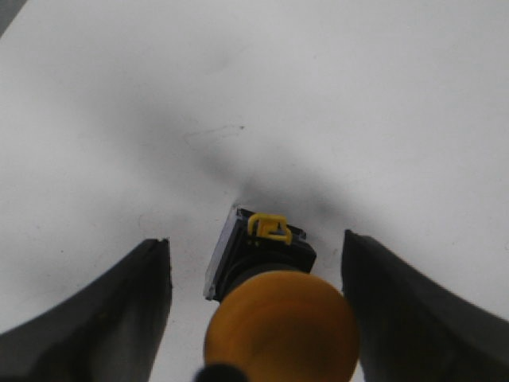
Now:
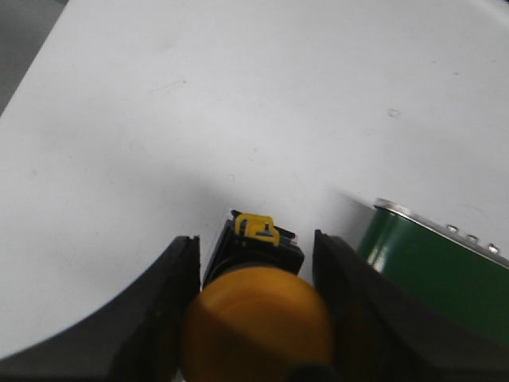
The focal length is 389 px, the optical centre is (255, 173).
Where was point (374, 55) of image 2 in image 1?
out of view
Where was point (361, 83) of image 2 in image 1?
out of view
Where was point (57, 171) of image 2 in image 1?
[26, 241]
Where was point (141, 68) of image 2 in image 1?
[186, 90]
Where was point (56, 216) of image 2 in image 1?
[17, 310]
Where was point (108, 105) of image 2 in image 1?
[123, 145]
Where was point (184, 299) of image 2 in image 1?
on the gripper
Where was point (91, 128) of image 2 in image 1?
[90, 179]
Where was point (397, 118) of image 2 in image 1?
out of view
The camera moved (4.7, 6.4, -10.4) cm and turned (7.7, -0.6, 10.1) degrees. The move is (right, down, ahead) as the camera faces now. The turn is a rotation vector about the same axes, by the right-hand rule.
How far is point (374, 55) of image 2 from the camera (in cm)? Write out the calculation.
Match in image 1: out of view, so can't triangulate
Depth ~ 28.2 cm
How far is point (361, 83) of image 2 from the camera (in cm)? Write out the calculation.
Match in image 1: out of view, so can't triangulate
Depth ~ 28.1 cm
